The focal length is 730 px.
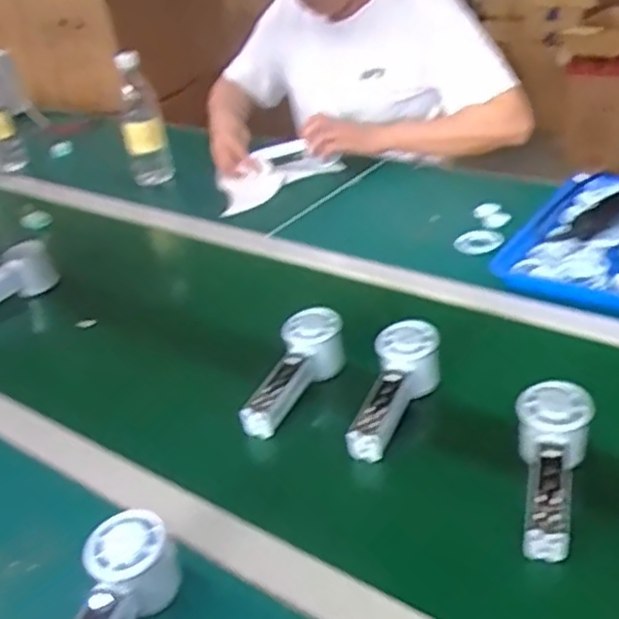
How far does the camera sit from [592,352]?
82.0 cm

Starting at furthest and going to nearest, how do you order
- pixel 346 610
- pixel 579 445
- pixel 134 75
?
1. pixel 134 75
2. pixel 579 445
3. pixel 346 610

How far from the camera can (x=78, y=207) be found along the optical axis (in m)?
1.24

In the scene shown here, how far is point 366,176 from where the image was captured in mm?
1255

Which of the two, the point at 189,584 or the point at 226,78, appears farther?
the point at 226,78

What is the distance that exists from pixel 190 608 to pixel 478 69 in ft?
3.41

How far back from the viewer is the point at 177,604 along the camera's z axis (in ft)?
1.80

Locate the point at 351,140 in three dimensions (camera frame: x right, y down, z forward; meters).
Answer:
(0.075, -0.300, 1.297)

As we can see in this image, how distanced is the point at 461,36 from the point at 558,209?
411 mm

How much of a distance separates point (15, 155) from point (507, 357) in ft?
3.56

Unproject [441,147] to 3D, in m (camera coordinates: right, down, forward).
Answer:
(0.237, -0.291, 1.306)

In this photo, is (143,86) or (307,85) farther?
(307,85)

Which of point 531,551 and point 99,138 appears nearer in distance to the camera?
point 531,551

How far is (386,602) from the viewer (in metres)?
0.53

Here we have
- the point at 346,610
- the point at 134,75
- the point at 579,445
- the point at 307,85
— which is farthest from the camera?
the point at 307,85

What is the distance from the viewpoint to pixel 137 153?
1.29 meters

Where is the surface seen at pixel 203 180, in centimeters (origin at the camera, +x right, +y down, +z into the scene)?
(-19.6, -23.9, 136.4)

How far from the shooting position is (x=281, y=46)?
4.827ft

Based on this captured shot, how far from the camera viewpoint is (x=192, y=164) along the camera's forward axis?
1.35 metres

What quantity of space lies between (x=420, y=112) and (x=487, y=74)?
5.26 inches

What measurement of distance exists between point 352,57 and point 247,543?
970mm

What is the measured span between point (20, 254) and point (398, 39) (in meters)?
0.73

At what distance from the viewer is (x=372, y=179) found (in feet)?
4.08
